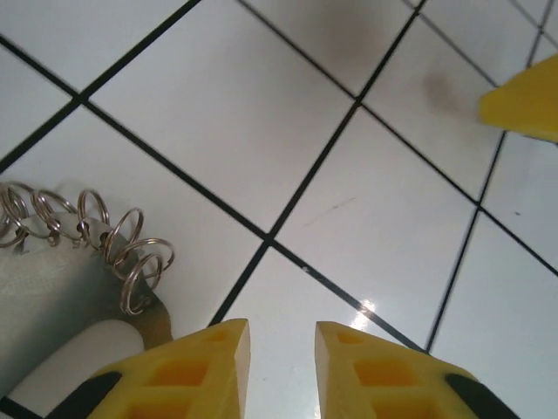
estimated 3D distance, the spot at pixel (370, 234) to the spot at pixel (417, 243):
31mm
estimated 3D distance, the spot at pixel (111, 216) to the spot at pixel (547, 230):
267mm
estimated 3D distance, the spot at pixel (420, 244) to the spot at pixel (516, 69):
185mm
